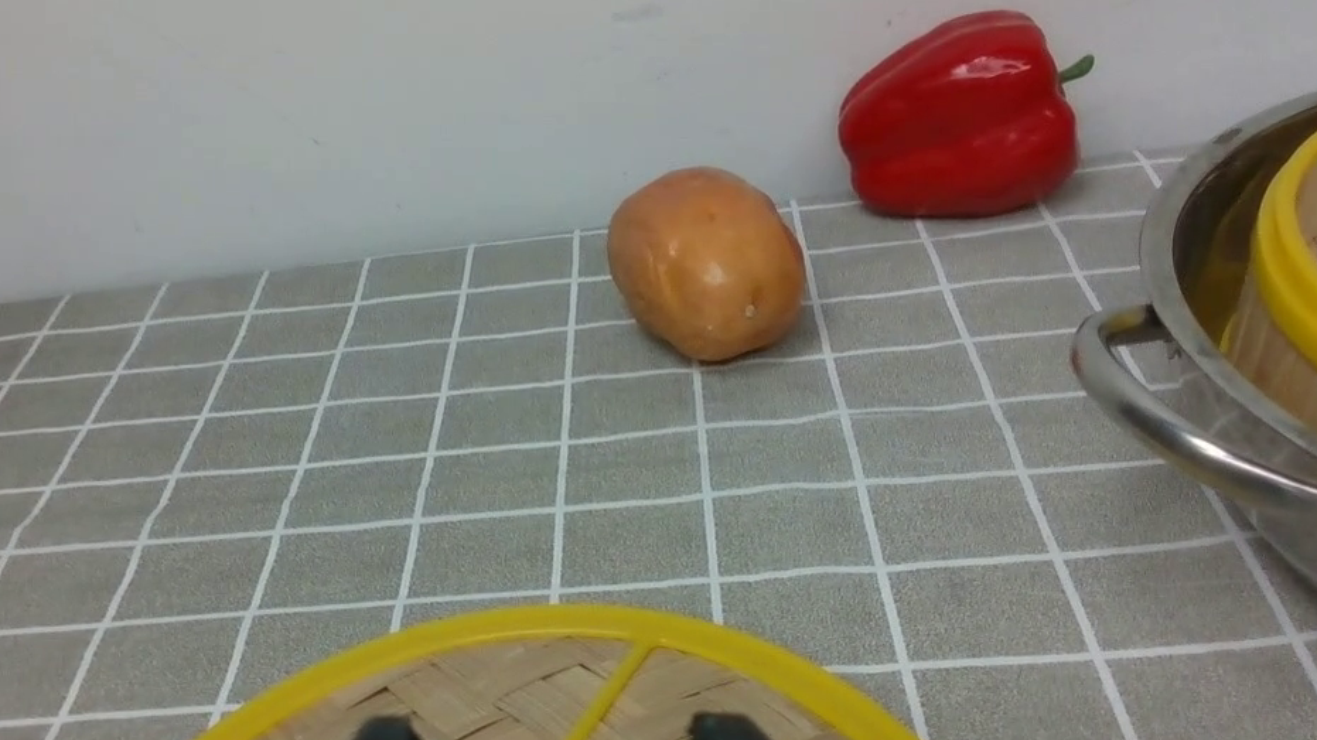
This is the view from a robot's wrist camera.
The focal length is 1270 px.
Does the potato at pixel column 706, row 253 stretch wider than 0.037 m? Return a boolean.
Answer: True
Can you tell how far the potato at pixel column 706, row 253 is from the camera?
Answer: 0.425 m.
